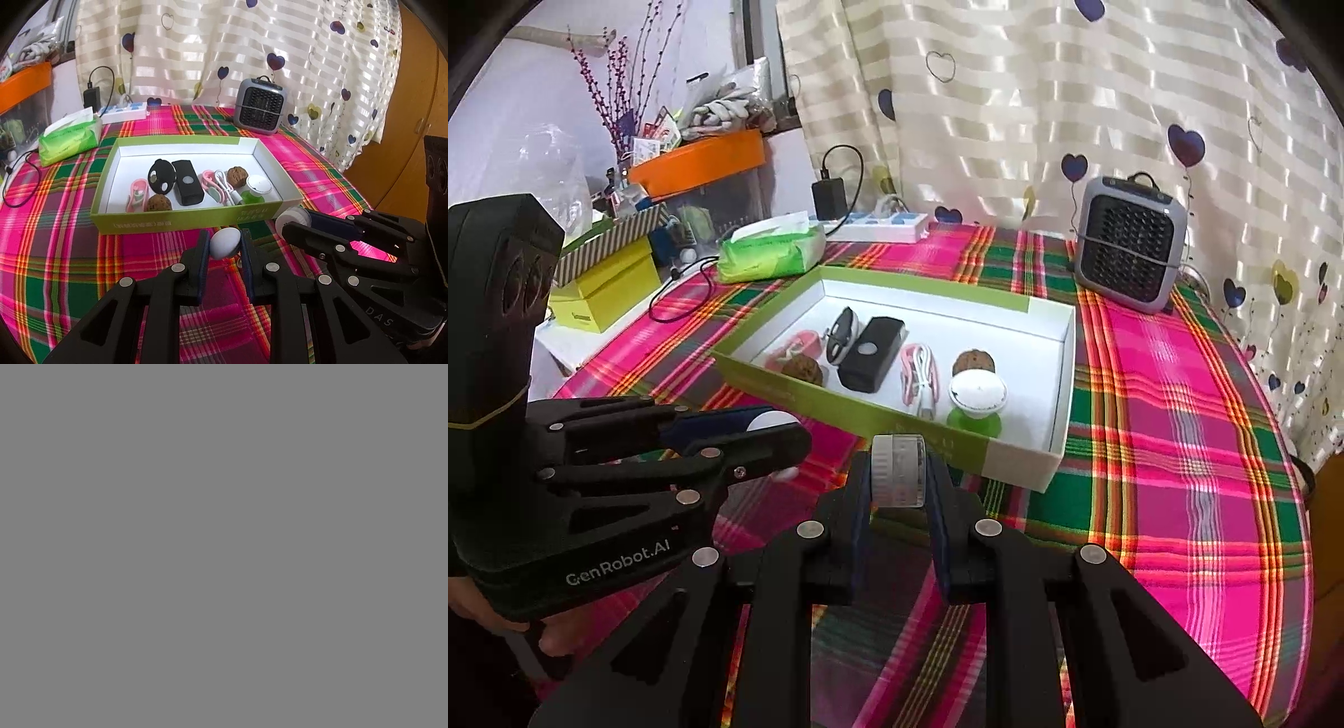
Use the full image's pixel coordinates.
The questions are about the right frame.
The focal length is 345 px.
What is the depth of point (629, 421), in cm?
11.3
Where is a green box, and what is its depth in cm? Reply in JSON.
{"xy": [897, 417], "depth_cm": 17.5}
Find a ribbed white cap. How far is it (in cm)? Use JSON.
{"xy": [897, 471], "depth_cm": 11.3}
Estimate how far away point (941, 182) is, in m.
0.479
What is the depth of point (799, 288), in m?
0.310
